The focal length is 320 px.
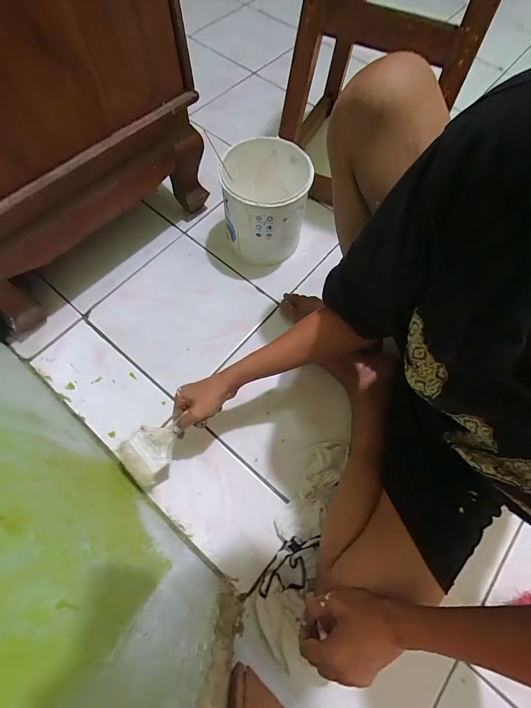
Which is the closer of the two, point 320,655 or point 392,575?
point 320,655

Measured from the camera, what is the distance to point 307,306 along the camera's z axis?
2.287ft

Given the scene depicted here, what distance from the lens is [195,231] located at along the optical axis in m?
0.788

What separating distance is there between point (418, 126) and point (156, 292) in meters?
0.552

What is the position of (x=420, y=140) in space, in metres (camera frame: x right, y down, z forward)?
(0.172, -0.238, 0.358)

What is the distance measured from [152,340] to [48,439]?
0.901 ft

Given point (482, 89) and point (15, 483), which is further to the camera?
point (482, 89)

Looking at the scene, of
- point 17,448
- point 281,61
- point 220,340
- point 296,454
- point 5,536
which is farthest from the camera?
point 281,61

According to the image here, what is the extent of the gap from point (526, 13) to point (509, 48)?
0.110m

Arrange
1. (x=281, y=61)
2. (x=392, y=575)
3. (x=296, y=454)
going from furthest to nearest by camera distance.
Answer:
1. (x=281, y=61)
2. (x=296, y=454)
3. (x=392, y=575)

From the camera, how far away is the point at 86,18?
40.4 cm

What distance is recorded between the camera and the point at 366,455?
52.6 cm

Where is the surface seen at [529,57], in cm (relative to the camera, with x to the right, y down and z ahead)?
(94.5, -106.1, 115.0)

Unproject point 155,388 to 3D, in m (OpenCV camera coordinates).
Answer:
(-0.218, 0.068, 0.639)

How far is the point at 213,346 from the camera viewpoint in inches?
26.96

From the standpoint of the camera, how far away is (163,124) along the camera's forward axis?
581 millimetres

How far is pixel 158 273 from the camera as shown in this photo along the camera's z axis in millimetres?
733

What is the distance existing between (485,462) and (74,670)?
1.064 feet

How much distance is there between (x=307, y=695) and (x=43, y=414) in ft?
1.894

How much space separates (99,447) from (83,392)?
0.422ft

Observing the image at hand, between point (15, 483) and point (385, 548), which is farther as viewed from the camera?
point (385, 548)

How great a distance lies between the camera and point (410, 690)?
483 mm

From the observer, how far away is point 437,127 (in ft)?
1.160
